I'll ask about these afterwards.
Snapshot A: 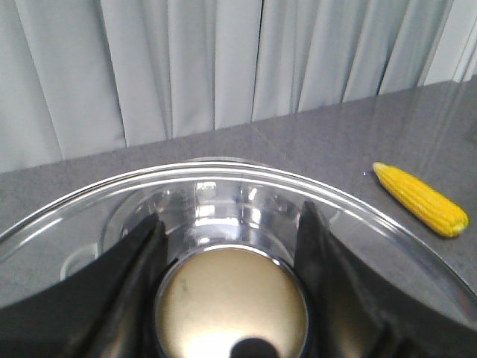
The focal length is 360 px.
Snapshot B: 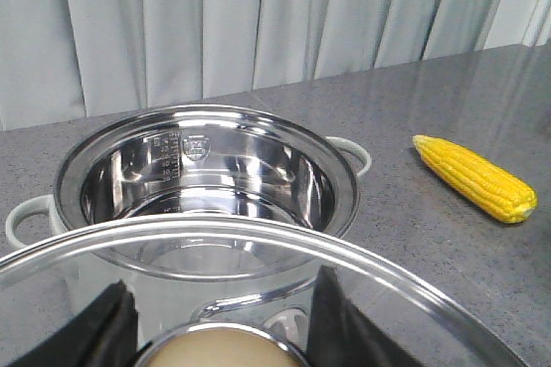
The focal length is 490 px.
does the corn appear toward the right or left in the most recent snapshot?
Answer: right
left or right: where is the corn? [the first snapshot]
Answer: right
